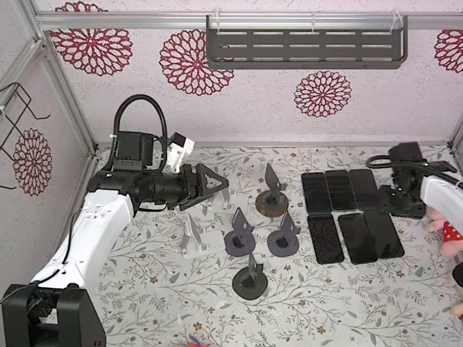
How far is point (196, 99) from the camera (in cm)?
114.4
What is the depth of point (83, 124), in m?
1.19
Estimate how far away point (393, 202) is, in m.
0.86
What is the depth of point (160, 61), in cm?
105.4
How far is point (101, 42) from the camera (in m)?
1.01
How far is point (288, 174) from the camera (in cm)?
116.5
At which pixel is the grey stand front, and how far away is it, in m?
(244, 285), 0.923 m
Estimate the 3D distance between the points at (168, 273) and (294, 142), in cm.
59.0
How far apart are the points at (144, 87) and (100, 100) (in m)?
0.15
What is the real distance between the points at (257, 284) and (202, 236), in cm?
20.3
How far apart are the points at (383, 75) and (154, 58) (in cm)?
64.3
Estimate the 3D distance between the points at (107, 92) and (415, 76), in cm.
89.2
